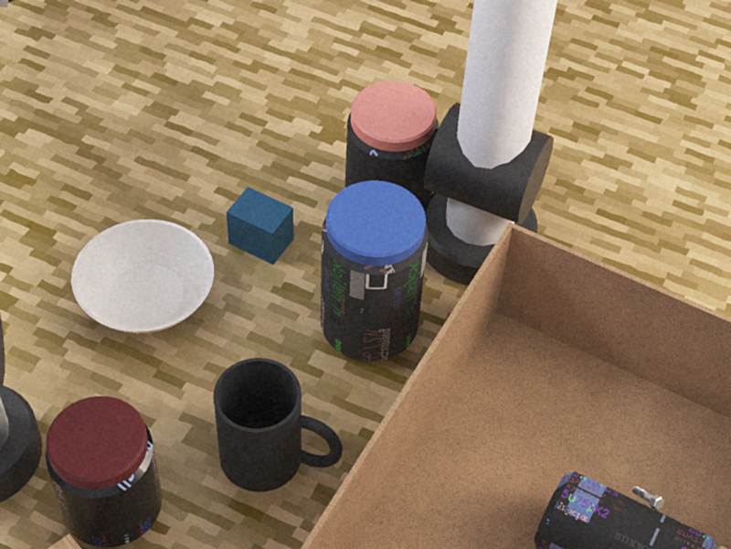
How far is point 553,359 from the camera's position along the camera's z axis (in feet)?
3.801

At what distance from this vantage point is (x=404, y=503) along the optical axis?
1069 mm

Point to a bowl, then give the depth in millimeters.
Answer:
[143,275], 1197 millimeters

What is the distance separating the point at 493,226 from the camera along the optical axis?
1.172m

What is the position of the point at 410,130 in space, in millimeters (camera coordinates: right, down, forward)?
(39, -123, 1154)

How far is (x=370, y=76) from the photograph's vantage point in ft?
4.482

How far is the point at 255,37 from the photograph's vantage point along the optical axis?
139.5 centimetres

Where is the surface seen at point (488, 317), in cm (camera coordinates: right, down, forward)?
(10.6, 3.7, 116.3)

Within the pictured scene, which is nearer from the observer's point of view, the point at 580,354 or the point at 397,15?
the point at 580,354

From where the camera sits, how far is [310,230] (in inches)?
48.84

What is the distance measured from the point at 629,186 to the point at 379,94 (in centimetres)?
27.3

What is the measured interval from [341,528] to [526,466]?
18.8cm

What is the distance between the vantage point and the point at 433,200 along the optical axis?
122.1cm

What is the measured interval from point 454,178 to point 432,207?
9.3cm

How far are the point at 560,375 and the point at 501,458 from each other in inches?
3.91

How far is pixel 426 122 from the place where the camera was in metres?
1.161

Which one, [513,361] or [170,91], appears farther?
[170,91]

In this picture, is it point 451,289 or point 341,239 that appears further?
point 451,289
